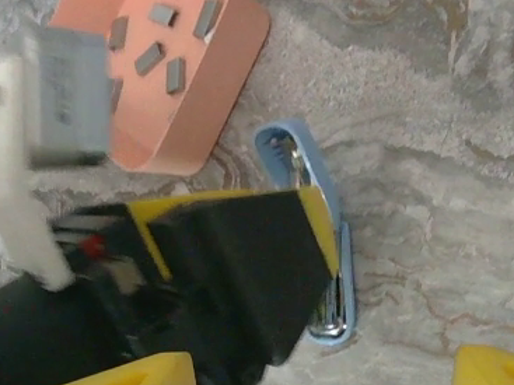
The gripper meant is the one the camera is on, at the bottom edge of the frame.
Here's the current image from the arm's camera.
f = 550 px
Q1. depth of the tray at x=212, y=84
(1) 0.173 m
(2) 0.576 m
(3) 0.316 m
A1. 3

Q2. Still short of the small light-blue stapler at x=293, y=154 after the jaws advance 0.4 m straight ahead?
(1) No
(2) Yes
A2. 1

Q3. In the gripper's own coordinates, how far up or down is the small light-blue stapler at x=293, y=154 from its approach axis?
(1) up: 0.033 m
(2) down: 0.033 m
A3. 2

